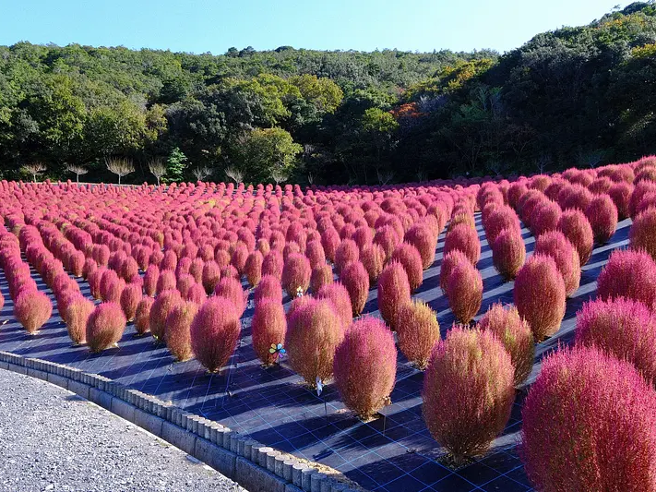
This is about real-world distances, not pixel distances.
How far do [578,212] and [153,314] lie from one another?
25.4ft

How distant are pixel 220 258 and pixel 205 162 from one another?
3635 centimetres

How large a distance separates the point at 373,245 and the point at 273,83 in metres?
46.7

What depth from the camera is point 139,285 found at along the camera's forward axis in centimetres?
1131

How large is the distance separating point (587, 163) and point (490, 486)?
31558mm

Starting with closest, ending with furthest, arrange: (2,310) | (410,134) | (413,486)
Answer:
(413,486) → (2,310) → (410,134)

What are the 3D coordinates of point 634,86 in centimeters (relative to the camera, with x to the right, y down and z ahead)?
(1717, -896, 3006)

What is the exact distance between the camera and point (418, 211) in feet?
51.7

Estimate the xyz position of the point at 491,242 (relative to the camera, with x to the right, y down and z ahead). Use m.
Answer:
(3.36, -0.08, 10.95)

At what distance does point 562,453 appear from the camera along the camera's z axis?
327 centimetres

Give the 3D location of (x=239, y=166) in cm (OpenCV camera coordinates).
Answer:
(-779, -698, 4603)

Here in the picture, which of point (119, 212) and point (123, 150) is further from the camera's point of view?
point (123, 150)

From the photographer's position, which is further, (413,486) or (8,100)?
(8,100)

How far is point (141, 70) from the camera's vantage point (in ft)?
220

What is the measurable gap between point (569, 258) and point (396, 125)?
115ft

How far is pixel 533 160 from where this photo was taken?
3484cm

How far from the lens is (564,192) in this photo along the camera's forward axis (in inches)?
519

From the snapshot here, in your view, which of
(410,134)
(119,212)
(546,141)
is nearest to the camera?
(119,212)

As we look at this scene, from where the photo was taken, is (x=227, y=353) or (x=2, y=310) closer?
(x=227, y=353)

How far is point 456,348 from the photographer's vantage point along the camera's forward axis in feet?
14.7

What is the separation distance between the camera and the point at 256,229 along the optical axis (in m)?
18.3

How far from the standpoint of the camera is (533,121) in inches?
1443

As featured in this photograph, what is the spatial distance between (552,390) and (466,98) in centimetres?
4131
